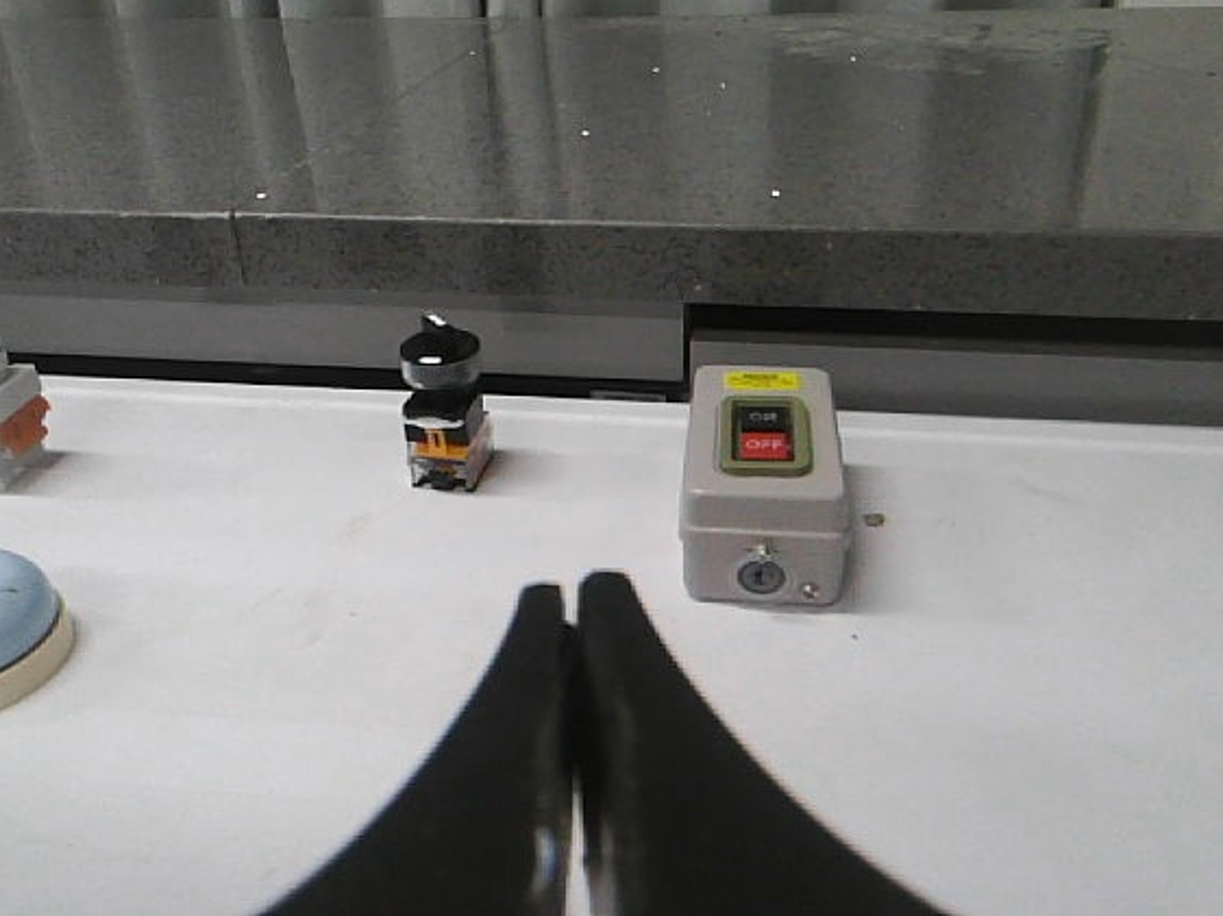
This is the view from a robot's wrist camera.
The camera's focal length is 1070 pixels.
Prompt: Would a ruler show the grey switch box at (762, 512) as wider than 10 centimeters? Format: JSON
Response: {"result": false}

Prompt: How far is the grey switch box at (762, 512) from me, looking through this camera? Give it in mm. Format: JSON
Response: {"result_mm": 373}

